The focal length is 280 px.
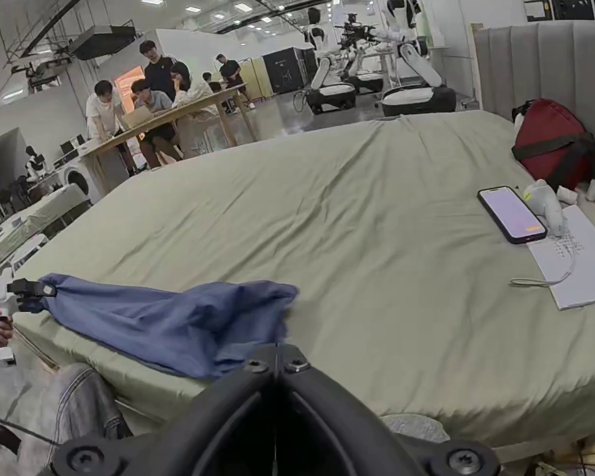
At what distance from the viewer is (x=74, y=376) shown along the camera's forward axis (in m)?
0.324

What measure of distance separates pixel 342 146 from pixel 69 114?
8.228 meters

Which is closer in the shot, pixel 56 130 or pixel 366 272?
pixel 366 272

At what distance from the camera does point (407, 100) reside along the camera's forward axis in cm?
216.7

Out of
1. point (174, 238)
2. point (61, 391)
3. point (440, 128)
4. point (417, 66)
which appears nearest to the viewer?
point (61, 391)

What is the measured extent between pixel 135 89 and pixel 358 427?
3.432 m

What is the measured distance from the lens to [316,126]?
3.285m

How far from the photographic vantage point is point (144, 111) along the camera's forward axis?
2282 mm

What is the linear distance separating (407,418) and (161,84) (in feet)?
11.020

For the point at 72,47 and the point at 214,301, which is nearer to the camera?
the point at 214,301

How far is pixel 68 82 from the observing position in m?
5.041

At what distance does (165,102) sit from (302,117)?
2.105 meters

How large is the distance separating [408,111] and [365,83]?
2523 mm

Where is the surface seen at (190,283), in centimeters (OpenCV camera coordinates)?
(-19.1, 8.3, 46.6)

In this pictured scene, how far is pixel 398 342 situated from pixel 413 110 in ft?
8.070

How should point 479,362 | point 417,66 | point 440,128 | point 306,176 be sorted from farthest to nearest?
point 417,66 > point 440,128 > point 306,176 > point 479,362

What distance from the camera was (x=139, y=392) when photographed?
0.331 meters

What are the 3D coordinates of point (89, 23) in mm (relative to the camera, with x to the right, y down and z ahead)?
(-5228, -5538, 4220)

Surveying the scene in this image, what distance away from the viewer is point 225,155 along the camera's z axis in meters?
1.232

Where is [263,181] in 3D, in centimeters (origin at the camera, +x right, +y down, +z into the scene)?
(-9.8, -16.6, 79.1)

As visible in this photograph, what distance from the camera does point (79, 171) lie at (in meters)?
2.353

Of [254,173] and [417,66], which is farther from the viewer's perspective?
[417,66]

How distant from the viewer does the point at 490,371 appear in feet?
0.739
